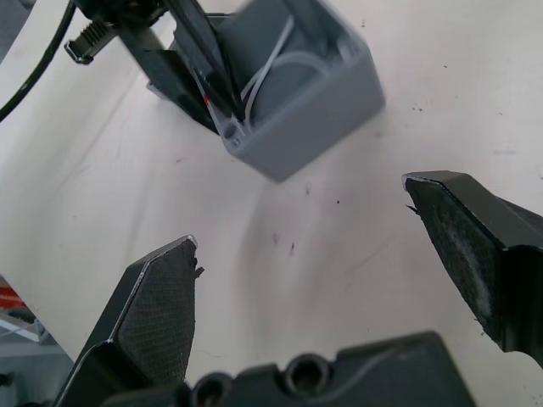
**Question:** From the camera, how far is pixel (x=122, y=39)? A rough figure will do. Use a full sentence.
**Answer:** Pixel (x=122, y=39) lies at roughly 167 millimetres from the camera.

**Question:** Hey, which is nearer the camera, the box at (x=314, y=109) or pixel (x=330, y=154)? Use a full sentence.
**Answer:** For the box at (x=314, y=109) versus pixel (x=330, y=154), closer to the camera is the box at (x=314, y=109).

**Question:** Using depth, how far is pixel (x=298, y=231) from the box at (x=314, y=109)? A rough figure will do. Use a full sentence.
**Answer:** Pixel (x=298, y=231) and the box at (x=314, y=109) sit about 55 millimetres from each other.

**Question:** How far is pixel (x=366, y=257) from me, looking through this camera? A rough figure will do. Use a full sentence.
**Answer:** By my estimate, pixel (x=366, y=257) is 138 millimetres from the camera.

